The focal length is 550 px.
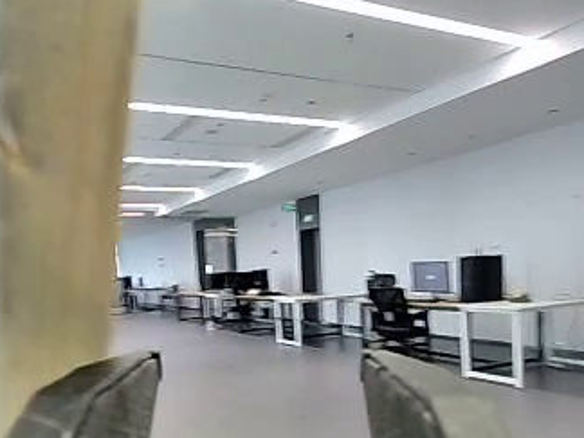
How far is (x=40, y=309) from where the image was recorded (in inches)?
3.54

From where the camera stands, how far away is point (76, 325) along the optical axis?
0.093 meters

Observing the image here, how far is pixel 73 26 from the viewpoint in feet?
0.296

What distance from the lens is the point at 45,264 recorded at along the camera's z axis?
0.090 metres

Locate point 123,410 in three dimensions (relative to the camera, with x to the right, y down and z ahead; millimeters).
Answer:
(-26, 29, 79)

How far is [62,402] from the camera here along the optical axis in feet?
0.227

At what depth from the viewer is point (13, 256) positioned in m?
0.088

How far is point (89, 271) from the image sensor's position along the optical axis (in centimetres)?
9.4

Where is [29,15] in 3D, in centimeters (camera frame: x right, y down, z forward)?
(-3.9, -3.0, 8.8)

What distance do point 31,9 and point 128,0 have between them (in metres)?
0.015

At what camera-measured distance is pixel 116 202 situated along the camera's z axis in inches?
3.83

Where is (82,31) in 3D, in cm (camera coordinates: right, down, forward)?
(-3.3, -2.8, 9.1)

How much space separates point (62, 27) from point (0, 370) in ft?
0.184

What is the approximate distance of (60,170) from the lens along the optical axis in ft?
0.296
